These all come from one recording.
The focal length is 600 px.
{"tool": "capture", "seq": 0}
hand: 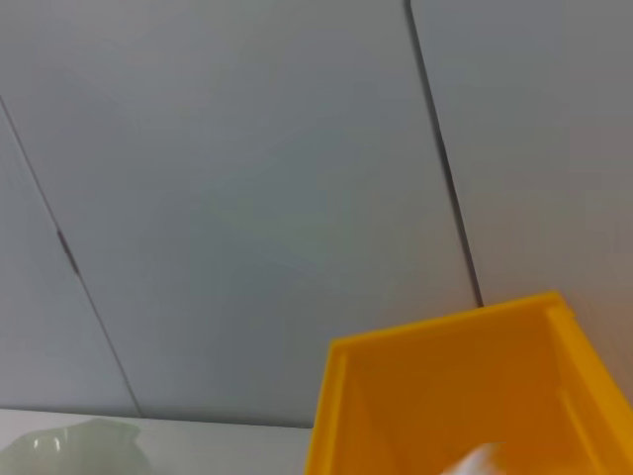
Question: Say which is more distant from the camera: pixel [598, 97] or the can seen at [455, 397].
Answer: the can seen at [455, 397]

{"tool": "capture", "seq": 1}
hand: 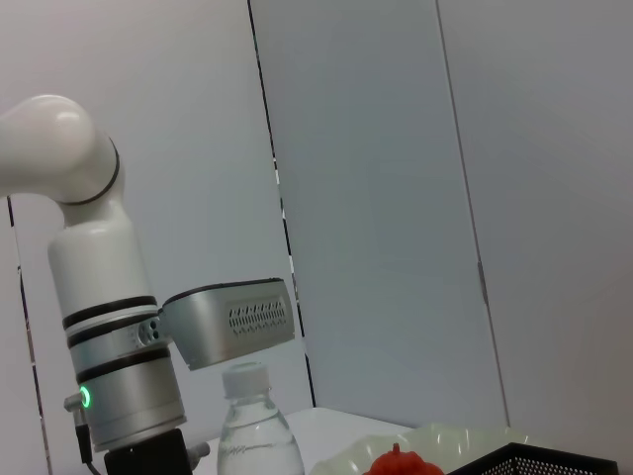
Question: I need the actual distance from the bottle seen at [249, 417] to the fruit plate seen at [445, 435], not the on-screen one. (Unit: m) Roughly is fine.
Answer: 0.29 metres

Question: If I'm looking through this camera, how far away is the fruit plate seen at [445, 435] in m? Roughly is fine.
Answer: 0.59 metres

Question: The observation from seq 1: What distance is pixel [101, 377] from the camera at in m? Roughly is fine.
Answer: 0.37 metres

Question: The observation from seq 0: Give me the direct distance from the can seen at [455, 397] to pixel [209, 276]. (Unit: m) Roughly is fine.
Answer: 0.23 metres

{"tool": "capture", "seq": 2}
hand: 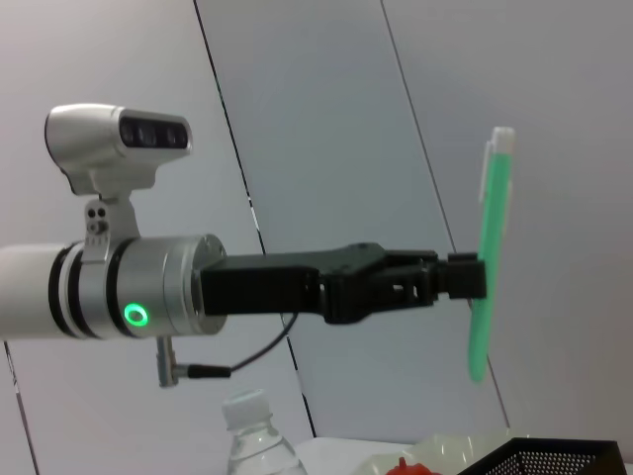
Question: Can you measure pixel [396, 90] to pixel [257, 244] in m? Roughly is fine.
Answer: 0.41 metres

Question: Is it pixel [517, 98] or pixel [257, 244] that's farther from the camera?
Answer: pixel [257, 244]

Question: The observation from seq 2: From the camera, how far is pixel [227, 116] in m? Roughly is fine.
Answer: 1.03 metres

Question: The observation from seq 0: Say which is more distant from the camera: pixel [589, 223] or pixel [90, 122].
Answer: pixel [90, 122]

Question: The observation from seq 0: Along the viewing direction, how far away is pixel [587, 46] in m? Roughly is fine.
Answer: 0.31 metres

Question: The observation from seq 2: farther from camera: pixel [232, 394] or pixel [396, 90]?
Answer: pixel [232, 394]

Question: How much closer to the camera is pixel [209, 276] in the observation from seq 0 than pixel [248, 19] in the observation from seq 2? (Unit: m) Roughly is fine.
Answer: 0.42 metres

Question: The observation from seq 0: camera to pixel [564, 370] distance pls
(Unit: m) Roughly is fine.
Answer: 0.34 metres

